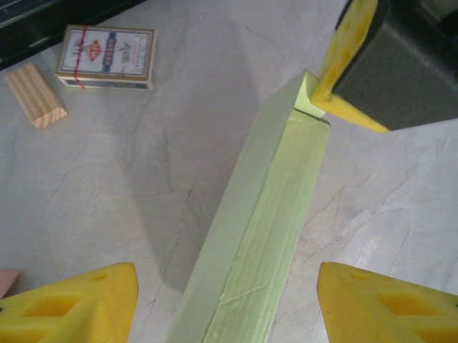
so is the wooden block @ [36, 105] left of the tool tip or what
yes

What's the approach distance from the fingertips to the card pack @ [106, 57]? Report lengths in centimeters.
22.2

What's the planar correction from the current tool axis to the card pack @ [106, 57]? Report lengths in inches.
4.5 left, 2.1 up

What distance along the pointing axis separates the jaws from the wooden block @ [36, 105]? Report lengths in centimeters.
19.1

